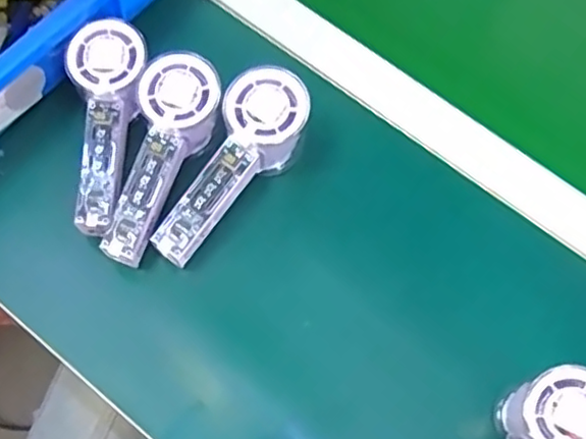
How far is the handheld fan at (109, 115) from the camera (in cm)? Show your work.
Opposite edges: (120, 19), (82, 233)
True span ≈ 15.9 cm
Span in pixels = √((120 − 82)² + (233 − 19)²) = 217 px
Focal length ≈ 650 px
Distance from the camera = focal length × true span / span in pixels = 650 × 15.9 / 217 = 47.6 cm
